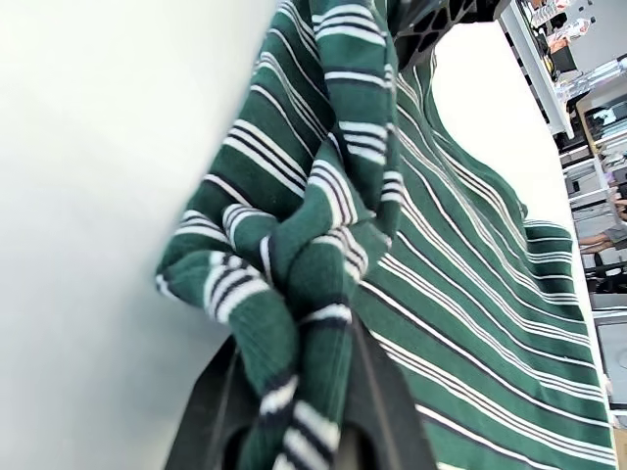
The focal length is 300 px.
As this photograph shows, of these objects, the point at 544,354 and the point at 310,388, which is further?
the point at 544,354

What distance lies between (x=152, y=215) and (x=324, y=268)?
6.1 centimetres

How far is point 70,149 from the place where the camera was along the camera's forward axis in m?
0.086

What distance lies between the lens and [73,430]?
7.3 cm

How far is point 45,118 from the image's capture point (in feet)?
0.272

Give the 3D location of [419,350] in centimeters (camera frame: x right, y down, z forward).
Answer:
(5.4, 4.7, 14.8)

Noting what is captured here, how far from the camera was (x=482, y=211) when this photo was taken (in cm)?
24.0

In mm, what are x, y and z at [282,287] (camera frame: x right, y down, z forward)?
(-7, 8, 75)

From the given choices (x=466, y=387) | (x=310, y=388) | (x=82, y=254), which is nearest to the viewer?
(x=310, y=388)

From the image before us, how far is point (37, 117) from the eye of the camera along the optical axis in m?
0.082

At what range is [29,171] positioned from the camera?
79 mm

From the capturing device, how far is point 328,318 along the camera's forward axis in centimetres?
6.7

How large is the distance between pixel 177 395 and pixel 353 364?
2.26 inches

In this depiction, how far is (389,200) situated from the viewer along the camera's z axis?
0.109m

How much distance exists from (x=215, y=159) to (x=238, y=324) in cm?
6.5

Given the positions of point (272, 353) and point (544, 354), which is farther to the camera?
point (544, 354)

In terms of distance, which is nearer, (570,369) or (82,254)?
(82,254)

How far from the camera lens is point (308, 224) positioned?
0.080m

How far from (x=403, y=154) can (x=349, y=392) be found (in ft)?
0.540

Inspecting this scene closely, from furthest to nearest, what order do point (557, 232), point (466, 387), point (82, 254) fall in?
point (557, 232) > point (466, 387) > point (82, 254)

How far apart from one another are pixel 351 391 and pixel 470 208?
0.685 ft

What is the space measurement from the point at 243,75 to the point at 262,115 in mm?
24

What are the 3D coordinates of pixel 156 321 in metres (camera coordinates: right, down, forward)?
(-0.046, 0.020, 0.089)
